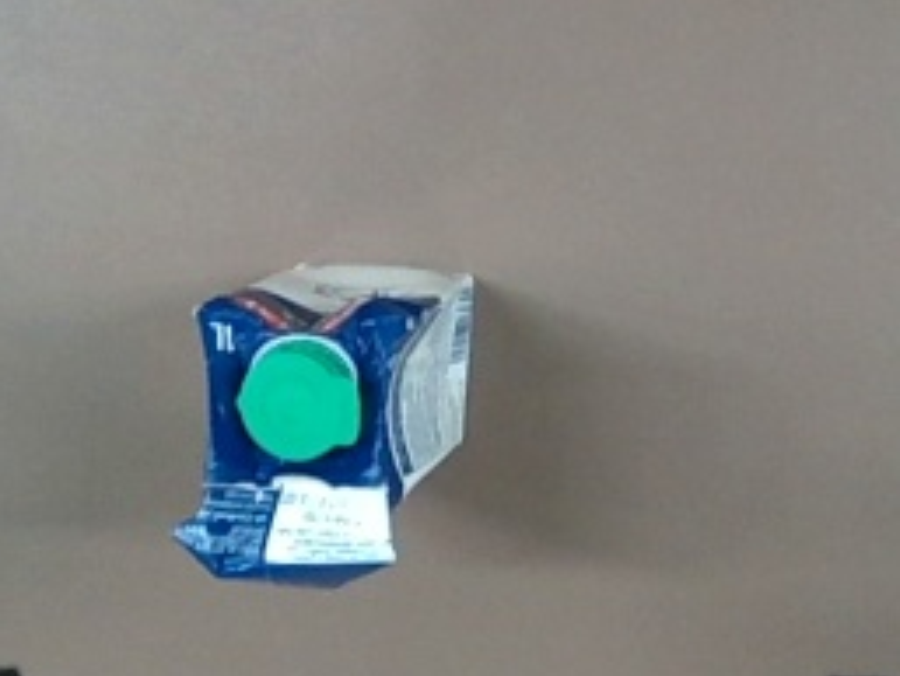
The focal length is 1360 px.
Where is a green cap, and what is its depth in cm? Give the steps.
Position in the image: (302, 387)
Edge pixels: (299, 338), (299, 460)
Size in pixels = 460 - 338 = 122 px
Physical size ≈ 3.3 cm
Distance from the camera = focal length * physical size / size in pixels = 1360 * 3.3 / 122 = 36.8 cm
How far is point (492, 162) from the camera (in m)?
0.563
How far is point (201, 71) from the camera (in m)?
0.567
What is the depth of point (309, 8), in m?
0.565
